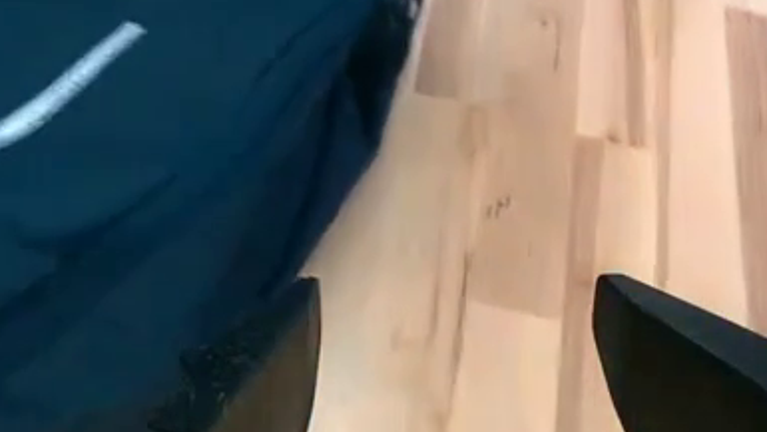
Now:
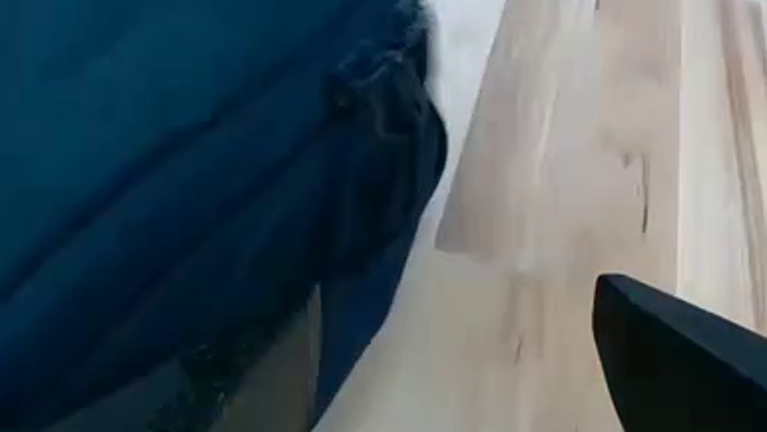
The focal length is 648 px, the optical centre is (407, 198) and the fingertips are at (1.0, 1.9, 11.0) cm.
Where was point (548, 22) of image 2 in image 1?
out of view
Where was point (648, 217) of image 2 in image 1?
[558, 63]
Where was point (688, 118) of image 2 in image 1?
out of view
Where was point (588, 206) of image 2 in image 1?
[517, 56]
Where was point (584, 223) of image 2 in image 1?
[514, 69]
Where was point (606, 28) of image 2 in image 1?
out of view
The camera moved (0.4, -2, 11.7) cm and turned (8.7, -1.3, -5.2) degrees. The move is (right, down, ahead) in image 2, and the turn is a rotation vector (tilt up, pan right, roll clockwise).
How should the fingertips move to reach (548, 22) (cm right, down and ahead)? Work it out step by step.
Same point in image 1: out of view, so can't triangulate
Estimated depth ≈ 30.6 cm
Right of the camera = (x − centre x) × depth / focal length = (548 − 407) × 30.6 / 648 = 6.7 cm
Down from the camera = (y − centre y) × depth / focal length = (22 − 198) × 30.6 / 648 = -8.3 cm
Offset = (right, down, depth) − fingertips = (6.7, -8.3, 30.6) − (1.0, 1.9, 11.0) = (5.7, -10.2, 19.6) cm
If I closed now, would that point be between the fingertips? no
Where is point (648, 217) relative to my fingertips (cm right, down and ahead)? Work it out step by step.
Same point in image 1: (558, 63)
Lens distortion: small
Without the rotation = (558, 63) rotated by (-8.7, 1.3, 5.2) degrees = (578, 177)
Parallax in x = 578 − 648 = -70 px
Pixels from centre = 578 − 407 = 171 px
Depth = (focal length × move right − pixels from centre × move ahead) / parallax = (648 × 0.4 − 171 × 11.7) / (-70) = (259.2 − 2000.7) / (-70) = -1741.5 / (-70) = 24.9 cm
Right of the camera = (x − centre x) × depth / focal length = (648 − 407) × 24.9 / 648 = 9.3 cm
Down from the camera = (y − centre y) × depth / focal length = (217 − 198) × 24.9 / 648 = 0.7 cm
Offset = (right, down, depth) − fingertips = (9.3, 0.7, 24.9) − (1.0, 1.9, 11.0) = (8.3, -1.2, 13.9) cm
If I closed now, would that point be between the fingertips? no
